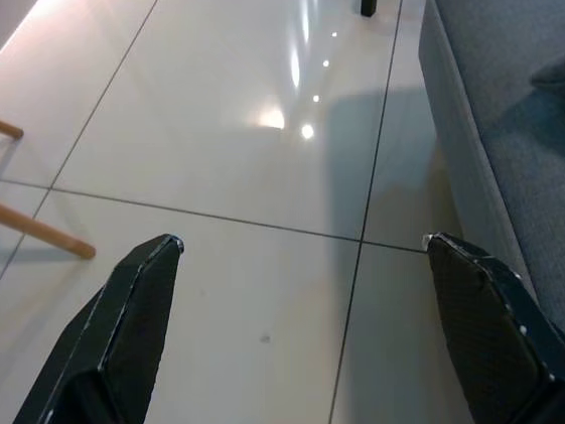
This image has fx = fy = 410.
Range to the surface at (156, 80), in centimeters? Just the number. 88.5
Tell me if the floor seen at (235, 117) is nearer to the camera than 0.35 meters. No
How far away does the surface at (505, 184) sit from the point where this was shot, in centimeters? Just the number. 30.4
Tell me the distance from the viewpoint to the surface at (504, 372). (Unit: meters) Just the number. 0.077
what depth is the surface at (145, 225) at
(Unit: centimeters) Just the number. 72.1
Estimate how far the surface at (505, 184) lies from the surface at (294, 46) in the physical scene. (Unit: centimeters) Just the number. 68.2
